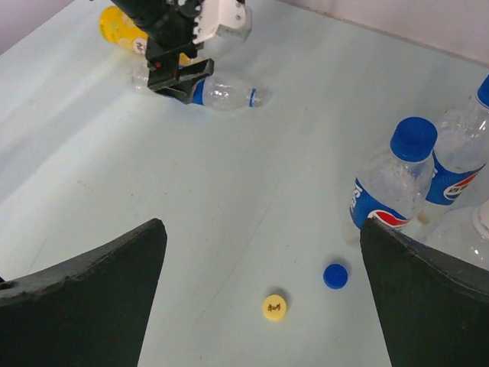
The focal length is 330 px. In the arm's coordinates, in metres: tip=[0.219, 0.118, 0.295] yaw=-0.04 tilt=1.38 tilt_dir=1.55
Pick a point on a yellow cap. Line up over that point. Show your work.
Yellow cap: at (275, 306)
Spot straight below the gripper: (282, 309)
Offset right in the picture: about -0.009 m
Offset up in the picture: about 0.005 m
Picture right, in the arm's axes = (cos(yaw), sin(yaw)) = (cos(-0.04), sin(-0.04)) = (0.999, -0.040)
Picture up, in the arm's axes = (-sin(yaw), cos(yaw)) = (0.040, 0.999)
Move = offset right * picture right + offset up * picture up = -0.009 * (0.999, -0.040) + 0.005 * (0.040, 0.999) = (-0.009, 0.005) m
Target = tip + move = (0.219, 0.118) + (-0.009, 0.005) = (0.210, 0.123) m
Distance to move = sqrt((-0.009)^2 + 0.005^2) = 0.010 m
Lined up before the move (within 0.02 m)? 0.010 < 0.02, so yes
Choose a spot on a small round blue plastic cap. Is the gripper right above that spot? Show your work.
Small round blue plastic cap: at (335, 274)
Spot straight below the gripper: (282, 309)
Offset right in the picture: about 0.067 m
Offset up in the picture: about 0.042 m
Picture right, in the arm's axes = (cos(yaw), sin(yaw)) = (cos(-0.04), sin(-0.04)) = (0.999, -0.040)
Picture up, in the arm's axes = (-sin(yaw), cos(yaw)) = (0.040, 0.999)
Move = offset right * picture right + offset up * picture up = 0.067 * (0.999, -0.040) + 0.042 * (0.040, 0.999) = (0.069, 0.039) m
Target = tip + move = (0.219, 0.118) + (0.069, 0.039) = (0.288, 0.157) m
Distance to move = sqrt(0.069^2 + 0.039^2) = 0.079 m
Lined up (within 0.02 m)? 0.079 >= 0.02, so no
